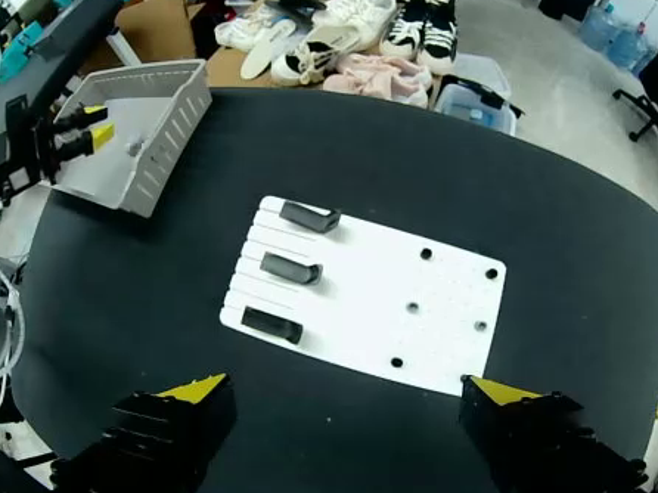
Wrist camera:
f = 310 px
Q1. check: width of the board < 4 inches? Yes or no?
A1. no

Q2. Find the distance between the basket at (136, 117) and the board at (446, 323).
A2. around 23.6 inches

